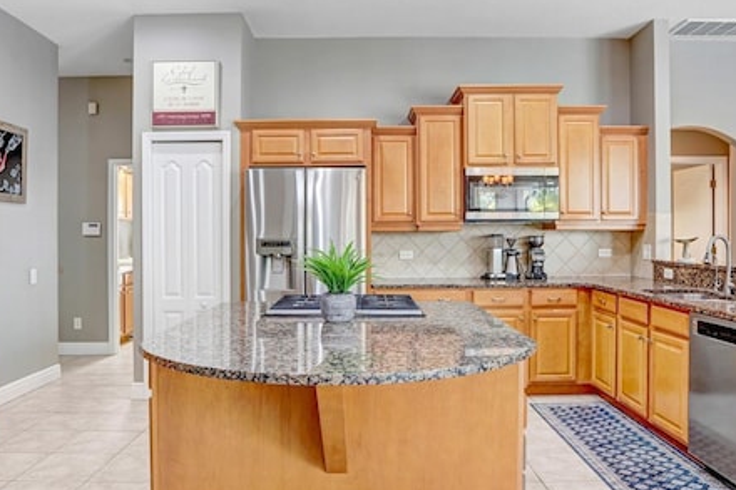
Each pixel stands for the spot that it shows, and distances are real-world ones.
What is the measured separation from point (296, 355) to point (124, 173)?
5.50 metres

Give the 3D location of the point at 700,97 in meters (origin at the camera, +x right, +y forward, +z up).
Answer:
(3.03, 4.93, 1.34)

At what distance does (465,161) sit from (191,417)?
3.16 meters

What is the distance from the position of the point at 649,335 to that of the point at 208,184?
132 inches

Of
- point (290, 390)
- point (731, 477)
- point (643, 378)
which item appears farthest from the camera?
point (643, 378)

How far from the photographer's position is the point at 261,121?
4330 millimetres

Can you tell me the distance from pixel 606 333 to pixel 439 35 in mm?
2875

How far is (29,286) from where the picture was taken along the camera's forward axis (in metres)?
4.66

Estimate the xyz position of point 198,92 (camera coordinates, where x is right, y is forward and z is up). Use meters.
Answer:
(-1.32, 4.35, 1.19)

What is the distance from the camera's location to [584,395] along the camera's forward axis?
4395 millimetres

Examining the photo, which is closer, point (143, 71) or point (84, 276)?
point (143, 71)

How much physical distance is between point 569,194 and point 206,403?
3584mm

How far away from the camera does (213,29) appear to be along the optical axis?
173 inches

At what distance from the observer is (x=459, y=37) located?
4886 mm

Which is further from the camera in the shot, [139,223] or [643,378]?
[139,223]

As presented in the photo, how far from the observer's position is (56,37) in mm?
4888

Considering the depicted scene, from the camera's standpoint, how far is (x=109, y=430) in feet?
12.2

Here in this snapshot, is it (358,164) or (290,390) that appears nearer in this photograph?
(290,390)

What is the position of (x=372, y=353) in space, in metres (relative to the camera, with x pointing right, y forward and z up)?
(0.01, 1.67, -0.33)

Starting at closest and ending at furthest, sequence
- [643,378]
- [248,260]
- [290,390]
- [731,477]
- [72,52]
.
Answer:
[290,390]
[731,477]
[643,378]
[248,260]
[72,52]

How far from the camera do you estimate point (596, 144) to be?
4.55 metres

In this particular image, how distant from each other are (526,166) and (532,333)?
1.34 meters

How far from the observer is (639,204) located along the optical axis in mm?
4606
